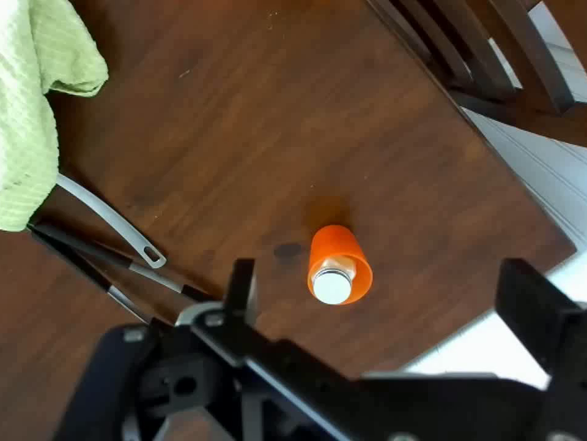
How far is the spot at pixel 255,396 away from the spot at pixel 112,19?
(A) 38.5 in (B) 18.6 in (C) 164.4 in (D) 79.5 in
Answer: B
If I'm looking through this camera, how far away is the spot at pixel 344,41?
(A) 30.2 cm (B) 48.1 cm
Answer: B
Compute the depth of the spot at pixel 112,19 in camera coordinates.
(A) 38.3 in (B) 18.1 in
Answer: B
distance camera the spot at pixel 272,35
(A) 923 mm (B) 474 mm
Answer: B
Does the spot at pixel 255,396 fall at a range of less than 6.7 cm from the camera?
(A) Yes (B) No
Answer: B
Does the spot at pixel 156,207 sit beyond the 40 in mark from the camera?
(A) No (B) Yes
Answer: A
